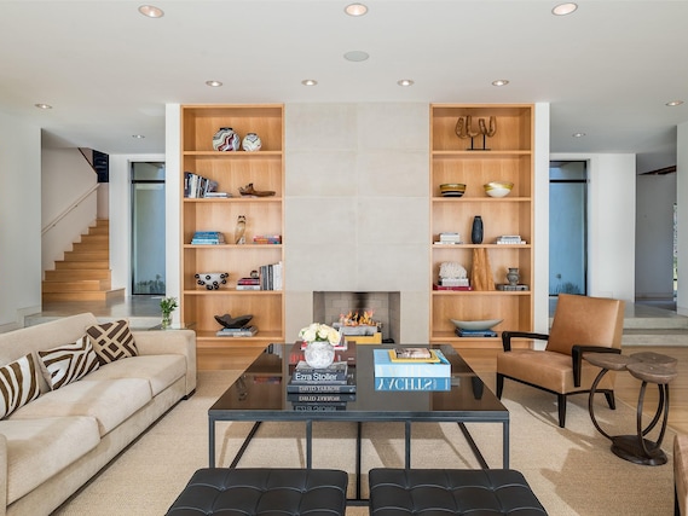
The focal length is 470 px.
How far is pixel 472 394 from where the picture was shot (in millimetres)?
2364

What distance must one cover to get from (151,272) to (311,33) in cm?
665

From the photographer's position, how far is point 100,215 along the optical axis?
378 inches

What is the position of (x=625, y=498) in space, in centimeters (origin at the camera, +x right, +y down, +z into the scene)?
(133, 113, 215)

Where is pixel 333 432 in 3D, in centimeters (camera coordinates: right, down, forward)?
(-7, 110, 294)

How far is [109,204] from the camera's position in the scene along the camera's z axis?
893 cm

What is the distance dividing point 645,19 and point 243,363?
14.4 ft

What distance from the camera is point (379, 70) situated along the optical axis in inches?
160

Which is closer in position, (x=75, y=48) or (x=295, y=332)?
(x=75, y=48)

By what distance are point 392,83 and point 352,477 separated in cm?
345

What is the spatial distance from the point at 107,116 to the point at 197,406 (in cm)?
396

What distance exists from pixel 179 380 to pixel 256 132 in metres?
3.13

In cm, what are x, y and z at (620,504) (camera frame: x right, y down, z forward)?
(127, 113, 210)

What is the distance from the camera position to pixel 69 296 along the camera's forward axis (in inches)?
307

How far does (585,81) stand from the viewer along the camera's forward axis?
13.9 ft

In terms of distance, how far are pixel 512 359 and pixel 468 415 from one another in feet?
4.68

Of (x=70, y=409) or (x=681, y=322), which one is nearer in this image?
(x=70, y=409)

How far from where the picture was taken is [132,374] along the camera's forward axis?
2.94m

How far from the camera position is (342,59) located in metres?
3.84

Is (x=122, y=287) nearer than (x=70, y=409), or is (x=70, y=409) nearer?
(x=70, y=409)

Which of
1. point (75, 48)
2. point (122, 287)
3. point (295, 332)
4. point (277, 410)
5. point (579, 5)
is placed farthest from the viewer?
point (122, 287)

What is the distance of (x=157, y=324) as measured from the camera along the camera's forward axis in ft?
19.4

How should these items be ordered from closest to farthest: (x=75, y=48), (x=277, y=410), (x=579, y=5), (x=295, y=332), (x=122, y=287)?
(x=277, y=410) → (x=579, y=5) → (x=75, y=48) → (x=295, y=332) → (x=122, y=287)
